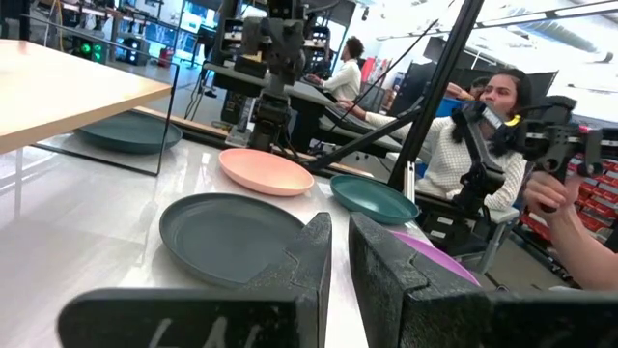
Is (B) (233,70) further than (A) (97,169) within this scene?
Yes

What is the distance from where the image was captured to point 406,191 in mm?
759

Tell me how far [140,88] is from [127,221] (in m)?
0.17

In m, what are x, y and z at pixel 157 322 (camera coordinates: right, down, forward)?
(-0.017, 0.016, 0.035)

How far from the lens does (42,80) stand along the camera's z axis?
11.66 inches

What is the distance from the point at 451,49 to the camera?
704mm

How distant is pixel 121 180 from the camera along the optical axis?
45.6 centimetres

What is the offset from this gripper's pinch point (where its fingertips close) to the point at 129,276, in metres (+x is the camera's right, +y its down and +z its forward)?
(-0.187, 0.079, 0.193)

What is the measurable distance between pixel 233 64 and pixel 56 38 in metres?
3.70

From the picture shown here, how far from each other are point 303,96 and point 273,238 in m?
0.74

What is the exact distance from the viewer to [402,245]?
3.08 inches

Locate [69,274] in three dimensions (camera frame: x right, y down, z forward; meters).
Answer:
(-0.222, 0.089, 0.282)

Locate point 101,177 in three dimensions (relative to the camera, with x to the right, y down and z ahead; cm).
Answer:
(-30.3, 0.1, 44.8)

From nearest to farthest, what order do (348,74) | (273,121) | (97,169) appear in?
(97,169) < (273,121) < (348,74)

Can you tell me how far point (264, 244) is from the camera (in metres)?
0.42

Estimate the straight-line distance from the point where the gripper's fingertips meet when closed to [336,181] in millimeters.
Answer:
618

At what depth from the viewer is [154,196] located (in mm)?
447

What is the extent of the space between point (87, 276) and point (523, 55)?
4890mm

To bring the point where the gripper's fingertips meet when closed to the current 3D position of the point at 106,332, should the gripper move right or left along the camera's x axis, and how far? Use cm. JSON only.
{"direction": "left", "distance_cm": 3.4}

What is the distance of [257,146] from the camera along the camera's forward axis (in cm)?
74.8

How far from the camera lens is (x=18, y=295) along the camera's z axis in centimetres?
24.9

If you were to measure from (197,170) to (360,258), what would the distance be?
21.25 inches

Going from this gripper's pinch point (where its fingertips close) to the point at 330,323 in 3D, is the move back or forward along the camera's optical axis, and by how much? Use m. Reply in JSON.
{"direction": "forward", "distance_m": 0.222}

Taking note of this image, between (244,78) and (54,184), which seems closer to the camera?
(54,184)

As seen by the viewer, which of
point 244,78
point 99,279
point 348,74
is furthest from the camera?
point 348,74

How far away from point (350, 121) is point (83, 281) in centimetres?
100.6

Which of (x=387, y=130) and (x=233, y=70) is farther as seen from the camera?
(x=233, y=70)
